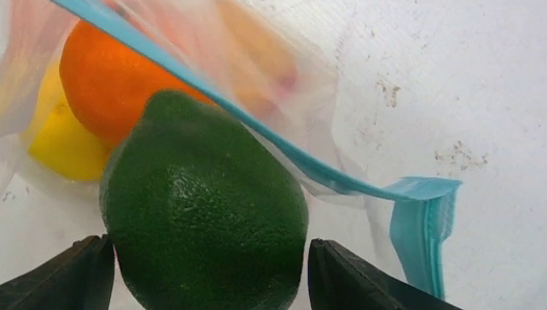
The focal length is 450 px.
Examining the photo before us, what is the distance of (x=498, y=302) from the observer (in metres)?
0.332

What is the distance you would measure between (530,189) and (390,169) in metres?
0.102

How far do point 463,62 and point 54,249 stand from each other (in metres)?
0.322

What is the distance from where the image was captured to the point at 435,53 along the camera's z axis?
13.61 inches

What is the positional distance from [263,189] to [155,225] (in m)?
0.032

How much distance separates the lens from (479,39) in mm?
350

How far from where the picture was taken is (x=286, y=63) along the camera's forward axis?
333mm

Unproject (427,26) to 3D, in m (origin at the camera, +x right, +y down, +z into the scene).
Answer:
(0.110, -0.092, 0.347)

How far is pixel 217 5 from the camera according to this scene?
332mm

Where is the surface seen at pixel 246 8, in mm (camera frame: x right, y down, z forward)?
(-20, -105, 334)

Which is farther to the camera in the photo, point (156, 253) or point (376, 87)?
point (376, 87)

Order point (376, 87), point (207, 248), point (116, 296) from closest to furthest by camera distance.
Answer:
1. point (207, 248)
2. point (116, 296)
3. point (376, 87)

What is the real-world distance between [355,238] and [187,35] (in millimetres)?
187

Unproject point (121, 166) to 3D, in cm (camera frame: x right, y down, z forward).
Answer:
(-4.6, 0.4, 13.1)

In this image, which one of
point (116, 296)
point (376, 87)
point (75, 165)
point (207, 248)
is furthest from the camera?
point (376, 87)

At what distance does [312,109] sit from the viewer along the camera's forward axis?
332mm

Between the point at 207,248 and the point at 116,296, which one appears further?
the point at 116,296

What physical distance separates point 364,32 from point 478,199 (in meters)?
0.144

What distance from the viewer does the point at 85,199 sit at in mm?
308

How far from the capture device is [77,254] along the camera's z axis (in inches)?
4.41

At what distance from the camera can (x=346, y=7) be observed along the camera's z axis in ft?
1.122

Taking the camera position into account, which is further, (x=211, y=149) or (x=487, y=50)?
(x=487, y=50)

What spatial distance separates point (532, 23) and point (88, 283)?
0.361 metres
